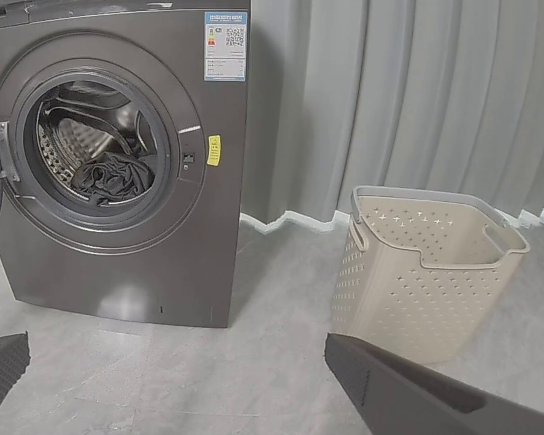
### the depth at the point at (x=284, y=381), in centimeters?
71 centimetres

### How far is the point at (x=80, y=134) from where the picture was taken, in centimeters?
76 centimetres

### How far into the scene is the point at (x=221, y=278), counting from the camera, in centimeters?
70 centimetres

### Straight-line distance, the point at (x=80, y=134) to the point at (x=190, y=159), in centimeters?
46 centimetres

